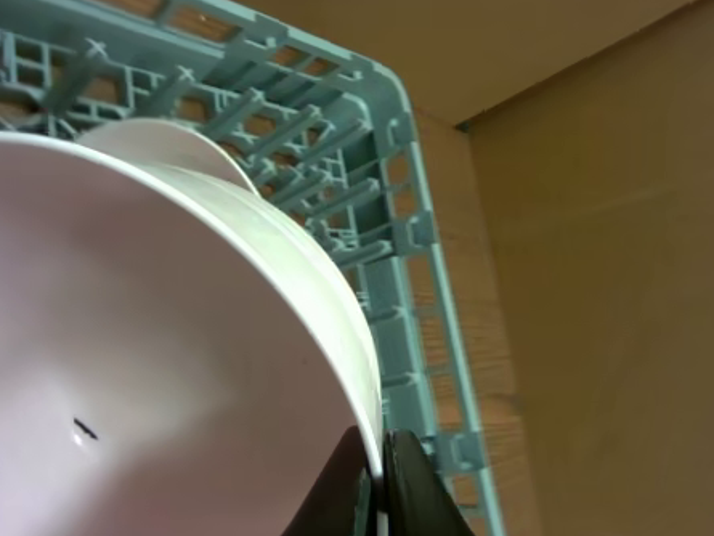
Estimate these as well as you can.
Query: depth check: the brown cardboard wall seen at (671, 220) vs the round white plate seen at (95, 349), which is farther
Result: That would be the brown cardboard wall.
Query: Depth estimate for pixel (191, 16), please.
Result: About 36.3cm.
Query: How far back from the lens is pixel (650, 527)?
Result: The camera is 54.9cm from pixel (650, 527).
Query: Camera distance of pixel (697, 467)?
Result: Approximately 52.2cm.
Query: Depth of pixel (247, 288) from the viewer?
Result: Somewhere near 13.5cm.
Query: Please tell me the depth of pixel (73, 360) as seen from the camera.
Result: Estimated at 14.9cm.
